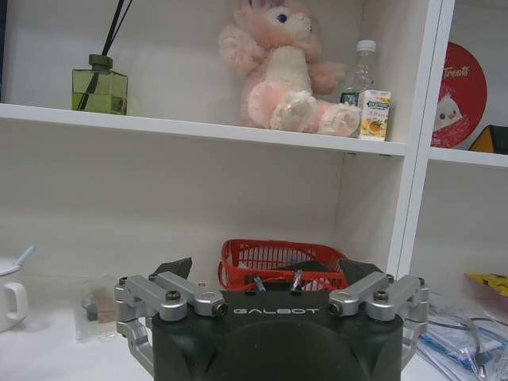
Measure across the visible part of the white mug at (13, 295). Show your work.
Physical size ≈ 9.5 cm
Edge pixels: (13, 264), (13, 325)
Apparent size = 325 - 264 = 61 px
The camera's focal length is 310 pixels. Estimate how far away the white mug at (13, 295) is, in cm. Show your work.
Depth = focal length · physical size / apparent size = 310 · 9.5 / 61 = 48.3 cm
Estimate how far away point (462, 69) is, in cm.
61.4
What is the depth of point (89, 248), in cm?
67.9
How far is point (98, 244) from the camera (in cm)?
68.0
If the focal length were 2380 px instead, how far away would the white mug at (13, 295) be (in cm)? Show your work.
Depth = focal length · physical size / apparent size = 2380 · 9.5 / 61 = 370.7 cm
